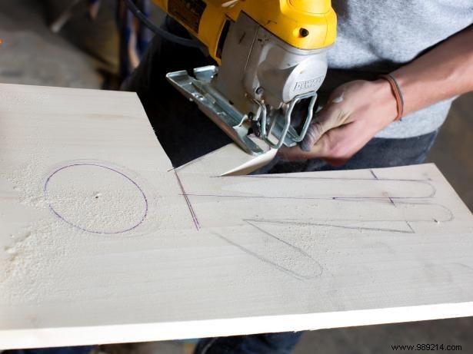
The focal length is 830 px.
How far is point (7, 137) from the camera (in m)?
0.955
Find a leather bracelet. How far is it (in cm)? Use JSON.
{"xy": [395, 93], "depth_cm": 114.7}
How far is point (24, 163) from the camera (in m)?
0.936
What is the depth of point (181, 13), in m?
1.105
